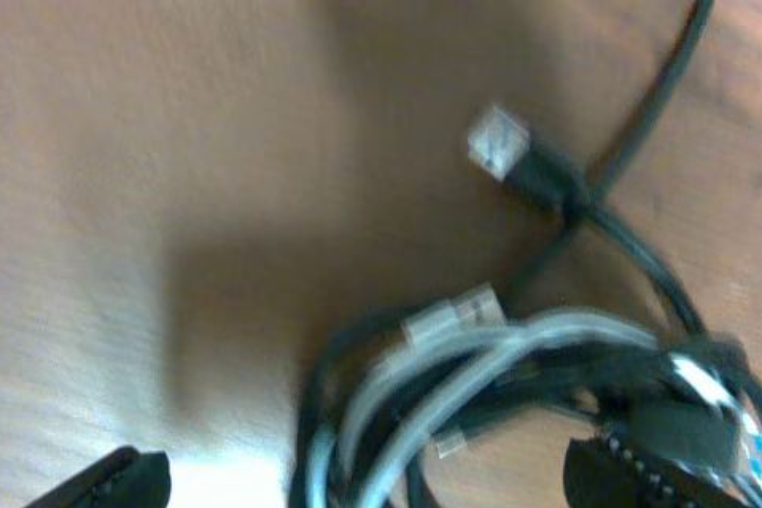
The forward distance from the fingertips along the tool axis to the grey connector at column 498, row 134 is 0.08 m.
Seen from the wrist camera, the grey connector at column 498, row 134 is offset from the fingertips by 0.04 m right.
In my own camera frame, to point at the grey connector at column 498, row 134 I have to go up.
